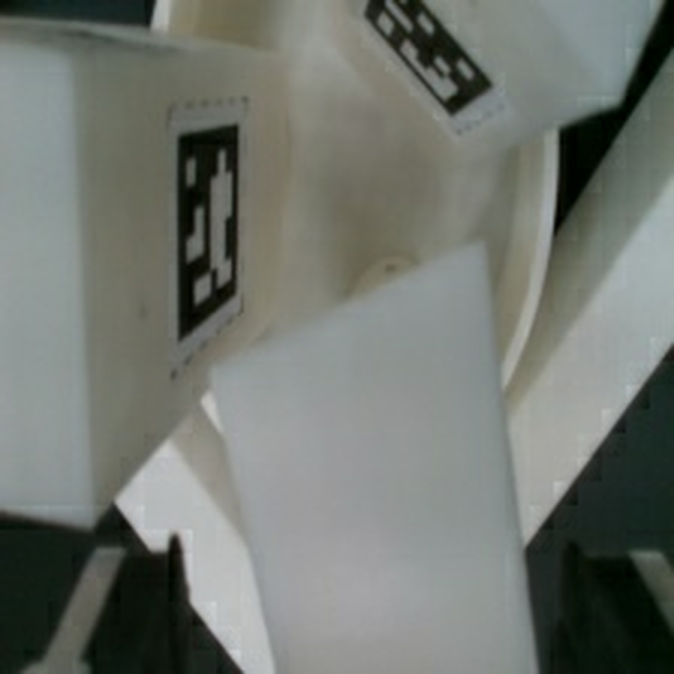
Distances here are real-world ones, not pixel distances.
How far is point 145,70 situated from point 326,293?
0.271 feet

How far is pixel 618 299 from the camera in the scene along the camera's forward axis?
119 mm

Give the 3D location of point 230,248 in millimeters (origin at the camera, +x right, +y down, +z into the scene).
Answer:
(-23, -10, 97)

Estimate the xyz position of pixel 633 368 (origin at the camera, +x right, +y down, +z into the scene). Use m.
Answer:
(0.075, 0.005, 0.122)

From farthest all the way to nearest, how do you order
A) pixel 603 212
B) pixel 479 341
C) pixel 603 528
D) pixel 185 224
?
1. pixel 603 528
2. pixel 603 212
3. pixel 185 224
4. pixel 479 341

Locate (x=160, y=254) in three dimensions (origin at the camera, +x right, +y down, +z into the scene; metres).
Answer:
(-0.028, -0.007, 0.074)

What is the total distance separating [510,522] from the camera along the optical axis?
0.200ft

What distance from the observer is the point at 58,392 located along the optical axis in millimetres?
61

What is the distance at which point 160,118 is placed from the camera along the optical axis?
0.231 feet

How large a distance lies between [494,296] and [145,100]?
0.330 feet

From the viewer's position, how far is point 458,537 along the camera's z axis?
6.1cm

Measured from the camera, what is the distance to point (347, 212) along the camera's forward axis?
5.55 inches

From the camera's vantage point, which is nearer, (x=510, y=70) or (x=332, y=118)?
(x=510, y=70)

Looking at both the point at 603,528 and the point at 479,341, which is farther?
the point at 603,528

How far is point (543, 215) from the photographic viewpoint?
11.5 cm

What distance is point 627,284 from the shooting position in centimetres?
11.8

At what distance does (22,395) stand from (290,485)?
0.114ft

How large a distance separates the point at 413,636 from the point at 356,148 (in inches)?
3.57

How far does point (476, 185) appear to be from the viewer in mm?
137

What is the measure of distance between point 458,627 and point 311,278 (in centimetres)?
9.0

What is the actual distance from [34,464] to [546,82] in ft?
0.236

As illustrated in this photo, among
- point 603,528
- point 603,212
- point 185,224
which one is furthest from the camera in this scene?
point 603,528

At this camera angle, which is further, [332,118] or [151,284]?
[332,118]
